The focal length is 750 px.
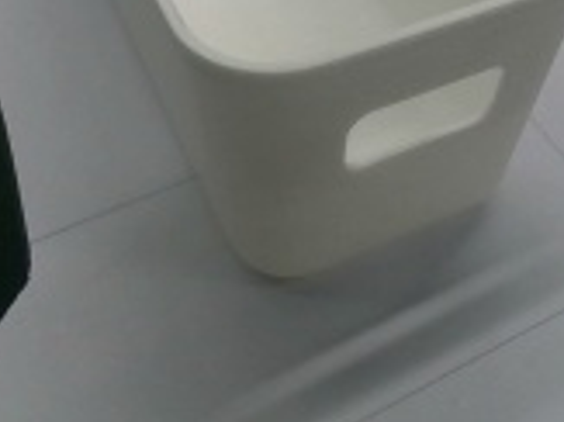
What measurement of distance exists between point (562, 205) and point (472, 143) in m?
0.059

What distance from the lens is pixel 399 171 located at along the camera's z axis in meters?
0.184

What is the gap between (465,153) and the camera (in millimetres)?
191

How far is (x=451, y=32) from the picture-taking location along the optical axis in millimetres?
143

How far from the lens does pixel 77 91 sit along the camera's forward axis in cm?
26.6

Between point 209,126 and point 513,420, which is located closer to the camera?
point 209,126

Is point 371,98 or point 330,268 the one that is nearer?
point 371,98

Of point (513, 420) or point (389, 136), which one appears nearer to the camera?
point (513, 420)

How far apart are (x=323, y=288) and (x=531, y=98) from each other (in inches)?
3.11

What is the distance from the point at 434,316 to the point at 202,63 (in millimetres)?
107

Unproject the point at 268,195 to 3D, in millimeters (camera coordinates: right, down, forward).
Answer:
(-3, -4, 175)

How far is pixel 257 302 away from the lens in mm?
216

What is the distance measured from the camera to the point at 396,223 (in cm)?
20.9

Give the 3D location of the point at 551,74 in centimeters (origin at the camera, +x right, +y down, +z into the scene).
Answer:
(9.7, -4.9, 26.1)

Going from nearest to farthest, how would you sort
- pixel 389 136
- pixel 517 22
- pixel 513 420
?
pixel 517 22 → pixel 513 420 → pixel 389 136

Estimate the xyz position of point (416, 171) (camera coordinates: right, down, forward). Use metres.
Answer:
(0.034, -0.010, 0.187)

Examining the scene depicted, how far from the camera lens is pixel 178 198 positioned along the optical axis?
238mm

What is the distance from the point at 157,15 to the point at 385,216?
8.0cm

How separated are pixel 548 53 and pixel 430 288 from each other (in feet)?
0.256

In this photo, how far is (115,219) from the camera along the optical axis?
9.26 inches

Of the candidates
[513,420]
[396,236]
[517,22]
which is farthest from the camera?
[396,236]

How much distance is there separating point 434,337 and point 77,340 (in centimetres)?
9.8

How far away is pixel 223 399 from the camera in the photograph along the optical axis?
0.658 ft
